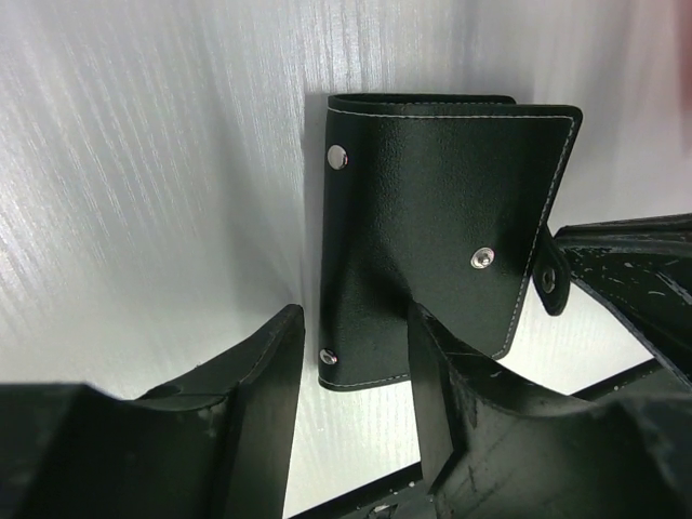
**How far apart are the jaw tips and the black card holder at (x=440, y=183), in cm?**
The black card holder at (x=440, y=183) is 5.4 cm away.

